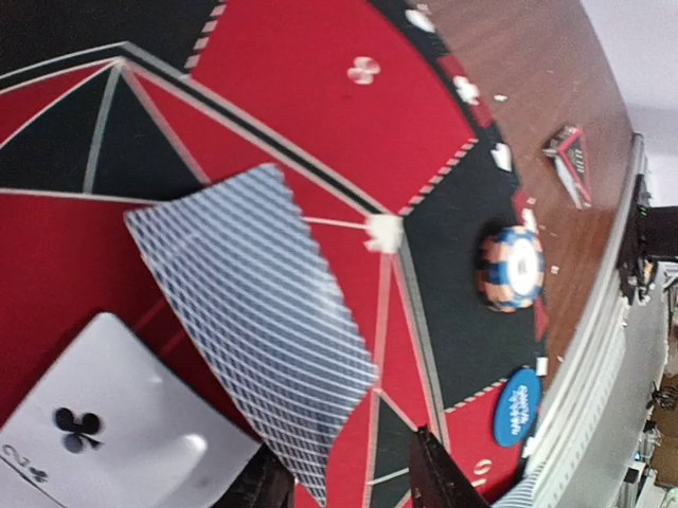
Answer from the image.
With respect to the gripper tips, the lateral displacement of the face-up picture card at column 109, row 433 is 6.7 centimetres to the left.
